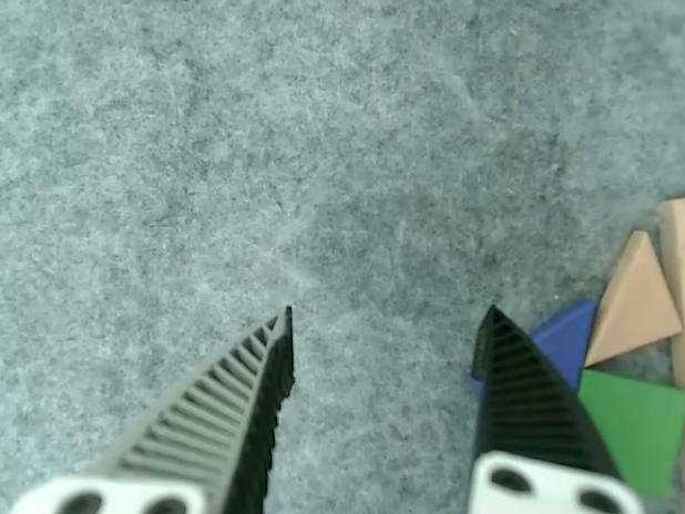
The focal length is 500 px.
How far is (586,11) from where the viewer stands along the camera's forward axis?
6.65 inches

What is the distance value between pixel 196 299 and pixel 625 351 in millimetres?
145

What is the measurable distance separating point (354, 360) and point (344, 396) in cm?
1.2

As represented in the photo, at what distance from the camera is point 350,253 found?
16.8 cm

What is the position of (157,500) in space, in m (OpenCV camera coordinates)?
(-0.026, 0.034, 0.071)

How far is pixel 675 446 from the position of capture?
0.16 m

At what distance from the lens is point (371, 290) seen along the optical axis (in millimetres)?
169

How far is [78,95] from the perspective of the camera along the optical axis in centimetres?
16.8

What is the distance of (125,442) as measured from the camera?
85mm

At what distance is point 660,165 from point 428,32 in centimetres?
9.0

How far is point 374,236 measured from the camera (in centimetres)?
16.8

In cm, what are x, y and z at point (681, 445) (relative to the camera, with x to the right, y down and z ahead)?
(11.6, 6.5, 17.1)

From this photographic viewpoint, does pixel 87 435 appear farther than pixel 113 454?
Yes

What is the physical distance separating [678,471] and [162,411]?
0.17m

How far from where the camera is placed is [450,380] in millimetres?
169

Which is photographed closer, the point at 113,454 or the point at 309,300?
the point at 113,454

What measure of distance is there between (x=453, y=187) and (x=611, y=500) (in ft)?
0.37

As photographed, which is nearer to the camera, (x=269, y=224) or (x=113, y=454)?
(x=113, y=454)

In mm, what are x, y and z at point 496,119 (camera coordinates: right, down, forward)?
(52, -46, 169)

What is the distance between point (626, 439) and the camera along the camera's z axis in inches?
6.25

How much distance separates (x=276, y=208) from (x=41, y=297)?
84 millimetres
